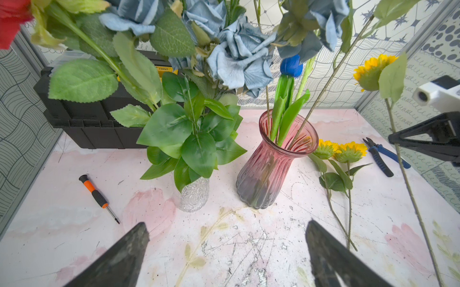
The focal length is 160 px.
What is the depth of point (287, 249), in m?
0.349
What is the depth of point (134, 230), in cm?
8.3
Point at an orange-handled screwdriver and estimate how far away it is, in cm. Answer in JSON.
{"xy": [98, 196], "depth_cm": 34.9}
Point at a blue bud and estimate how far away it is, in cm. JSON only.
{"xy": [291, 68], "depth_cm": 23.5}
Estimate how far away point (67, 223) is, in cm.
32.0
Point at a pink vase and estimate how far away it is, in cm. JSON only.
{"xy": [262, 173], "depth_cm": 30.9}
